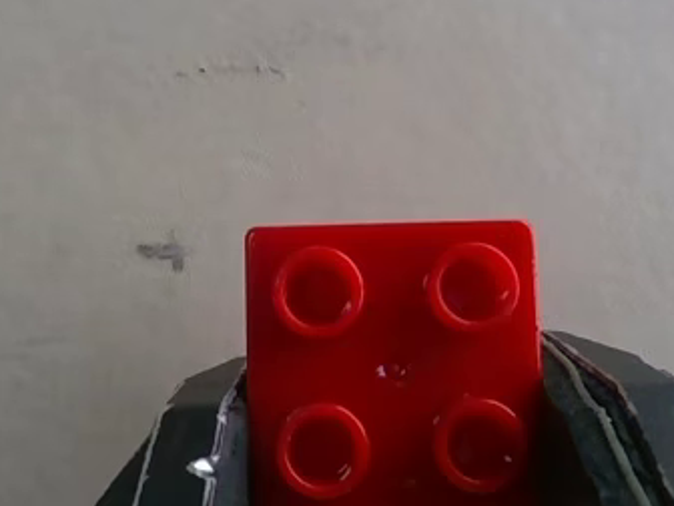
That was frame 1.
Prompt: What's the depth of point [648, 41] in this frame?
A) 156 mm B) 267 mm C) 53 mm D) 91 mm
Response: A)

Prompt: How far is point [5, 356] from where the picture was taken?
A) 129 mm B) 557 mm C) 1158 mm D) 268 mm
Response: A)

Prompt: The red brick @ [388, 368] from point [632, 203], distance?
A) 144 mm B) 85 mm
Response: B)

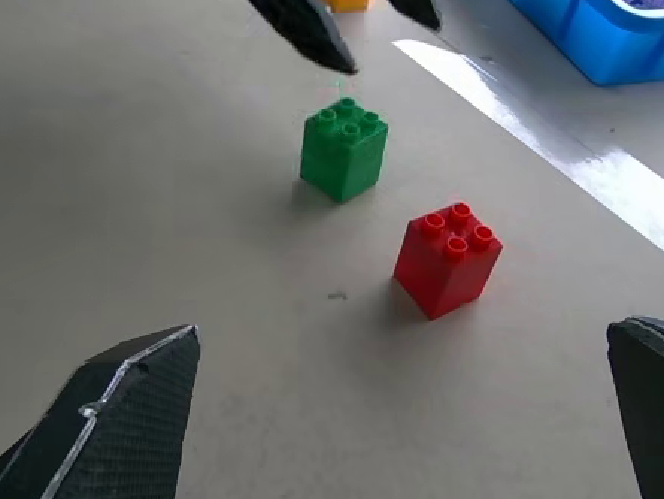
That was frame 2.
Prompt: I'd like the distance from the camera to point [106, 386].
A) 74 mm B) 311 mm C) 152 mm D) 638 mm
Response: A)

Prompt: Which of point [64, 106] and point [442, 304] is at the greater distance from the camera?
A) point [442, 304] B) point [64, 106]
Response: B)

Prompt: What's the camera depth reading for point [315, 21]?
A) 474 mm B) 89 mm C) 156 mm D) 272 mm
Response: D)

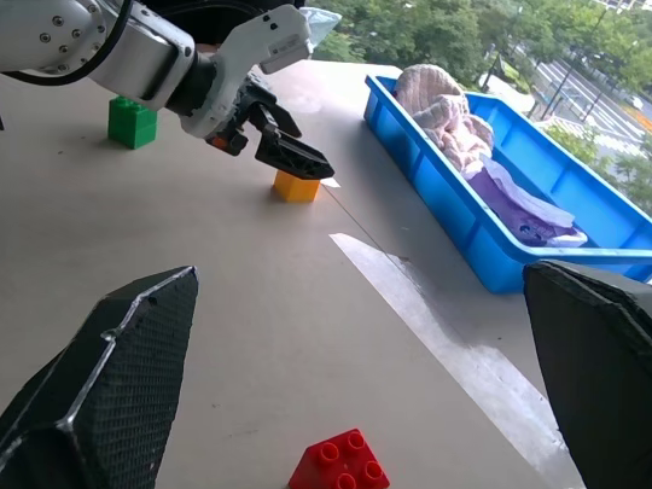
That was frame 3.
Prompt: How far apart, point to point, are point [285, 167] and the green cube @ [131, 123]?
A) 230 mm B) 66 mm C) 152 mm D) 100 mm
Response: C)

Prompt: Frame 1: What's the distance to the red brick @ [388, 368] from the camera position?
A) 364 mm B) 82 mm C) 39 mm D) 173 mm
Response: B)

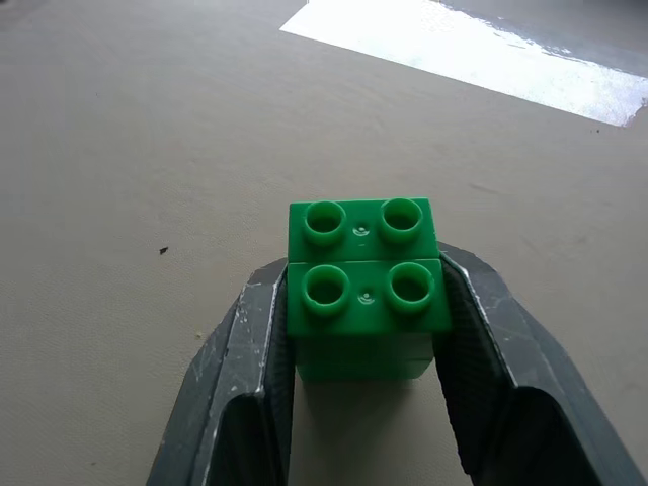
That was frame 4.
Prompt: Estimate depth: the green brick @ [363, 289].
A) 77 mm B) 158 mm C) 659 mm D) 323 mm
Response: A)

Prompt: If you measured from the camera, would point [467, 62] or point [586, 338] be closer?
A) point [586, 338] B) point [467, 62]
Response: A)

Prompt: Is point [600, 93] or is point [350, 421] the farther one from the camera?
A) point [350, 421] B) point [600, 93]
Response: B)

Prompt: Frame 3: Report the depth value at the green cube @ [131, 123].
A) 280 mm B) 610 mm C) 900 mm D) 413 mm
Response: D)

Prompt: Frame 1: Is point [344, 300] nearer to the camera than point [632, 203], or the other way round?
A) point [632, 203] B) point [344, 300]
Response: B)

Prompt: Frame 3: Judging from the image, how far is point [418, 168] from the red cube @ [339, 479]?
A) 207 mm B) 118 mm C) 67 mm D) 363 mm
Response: D)

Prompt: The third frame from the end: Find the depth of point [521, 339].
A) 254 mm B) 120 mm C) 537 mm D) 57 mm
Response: A)

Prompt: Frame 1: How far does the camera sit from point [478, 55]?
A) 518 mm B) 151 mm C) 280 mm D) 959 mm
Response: B)

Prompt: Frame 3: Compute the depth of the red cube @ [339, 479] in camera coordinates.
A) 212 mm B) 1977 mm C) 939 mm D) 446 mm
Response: A)

